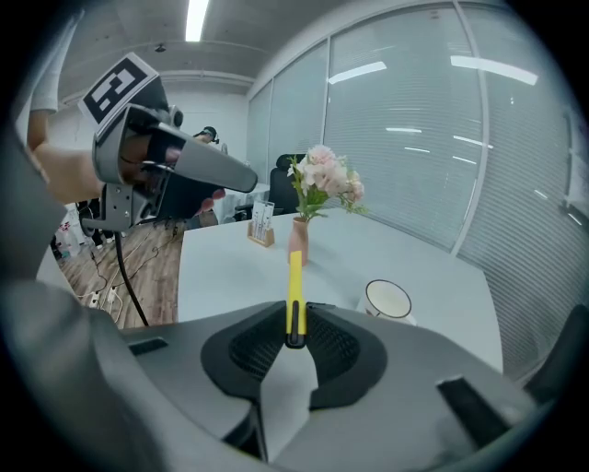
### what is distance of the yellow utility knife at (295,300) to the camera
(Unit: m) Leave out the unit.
0.118

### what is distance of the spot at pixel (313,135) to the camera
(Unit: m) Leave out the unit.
1.114

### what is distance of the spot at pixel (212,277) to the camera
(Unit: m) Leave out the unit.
0.307

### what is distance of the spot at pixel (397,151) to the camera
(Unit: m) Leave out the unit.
0.630

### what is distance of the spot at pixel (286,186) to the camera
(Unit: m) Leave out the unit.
1.333

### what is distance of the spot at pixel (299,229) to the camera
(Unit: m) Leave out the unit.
0.341

